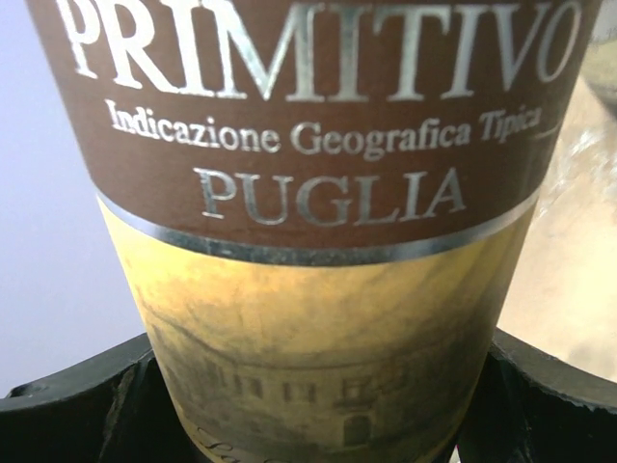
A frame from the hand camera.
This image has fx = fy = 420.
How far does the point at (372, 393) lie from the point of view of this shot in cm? That's 6.5 centimetres.
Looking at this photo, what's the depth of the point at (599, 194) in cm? Close to 31.7 centimetres.
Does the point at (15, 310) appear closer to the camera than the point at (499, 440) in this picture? No
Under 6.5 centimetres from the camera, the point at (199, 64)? Yes
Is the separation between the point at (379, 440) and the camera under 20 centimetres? Yes
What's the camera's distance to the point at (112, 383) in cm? 8.0 centimetres.
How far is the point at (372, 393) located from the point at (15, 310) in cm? They're about 68.4 centimetres apart.
